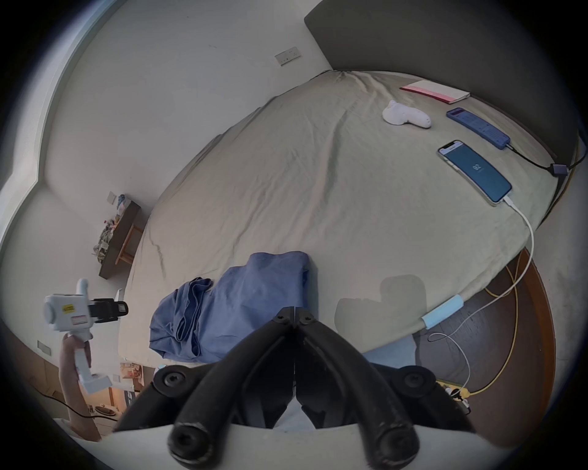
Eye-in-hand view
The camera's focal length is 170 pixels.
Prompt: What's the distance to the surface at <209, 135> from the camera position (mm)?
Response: 1179 mm

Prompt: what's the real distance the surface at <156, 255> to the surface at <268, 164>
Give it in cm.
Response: 64.2 cm

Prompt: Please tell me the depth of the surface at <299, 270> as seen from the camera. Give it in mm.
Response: 213 mm

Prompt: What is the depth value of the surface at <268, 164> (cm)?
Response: 47.0 cm

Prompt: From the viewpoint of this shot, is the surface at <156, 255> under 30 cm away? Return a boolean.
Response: False

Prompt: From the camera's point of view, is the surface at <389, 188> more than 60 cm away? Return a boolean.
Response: False

